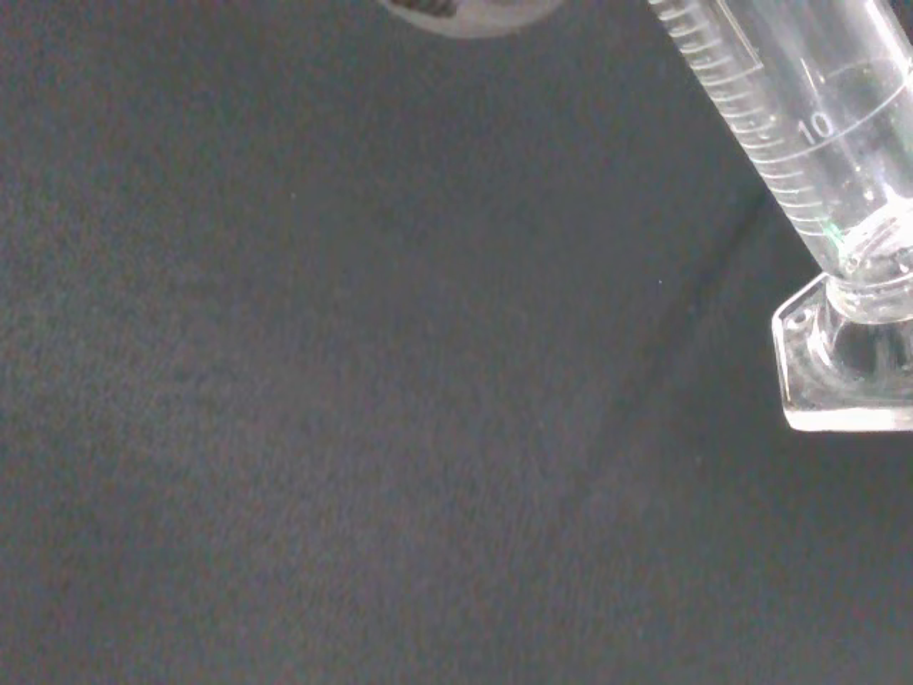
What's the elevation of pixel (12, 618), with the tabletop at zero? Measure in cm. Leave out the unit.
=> 0.0
